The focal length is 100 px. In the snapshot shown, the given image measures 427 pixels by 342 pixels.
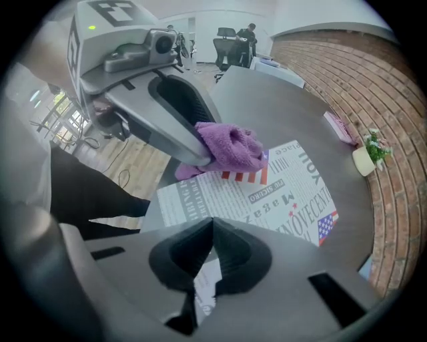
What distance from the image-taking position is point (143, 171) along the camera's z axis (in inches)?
37.83

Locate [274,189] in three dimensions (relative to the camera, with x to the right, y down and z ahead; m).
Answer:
(0.084, 0.027, 0.121)

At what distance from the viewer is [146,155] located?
1048 mm

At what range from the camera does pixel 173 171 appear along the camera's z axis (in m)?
0.16

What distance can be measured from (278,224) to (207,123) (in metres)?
0.15

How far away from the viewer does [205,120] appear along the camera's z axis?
11.6 cm

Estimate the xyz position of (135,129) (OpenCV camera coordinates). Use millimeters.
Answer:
(-76, -39, 81)

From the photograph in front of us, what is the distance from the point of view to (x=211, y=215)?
107 millimetres

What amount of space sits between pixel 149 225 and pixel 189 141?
0.14 meters

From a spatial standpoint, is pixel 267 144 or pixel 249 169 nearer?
pixel 249 169

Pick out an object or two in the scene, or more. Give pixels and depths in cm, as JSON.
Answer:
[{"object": "book", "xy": [287, 195], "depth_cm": 11.7}, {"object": "cloth", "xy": [230, 148], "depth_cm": 8.6}]

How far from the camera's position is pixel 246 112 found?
0.789 ft

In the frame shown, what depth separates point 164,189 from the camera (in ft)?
0.39

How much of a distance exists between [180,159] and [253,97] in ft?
1.11

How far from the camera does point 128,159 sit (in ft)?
3.37

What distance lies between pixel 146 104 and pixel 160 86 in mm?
41

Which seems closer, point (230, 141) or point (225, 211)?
point (230, 141)

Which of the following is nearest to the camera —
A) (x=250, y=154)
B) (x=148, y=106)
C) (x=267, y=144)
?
(x=148, y=106)
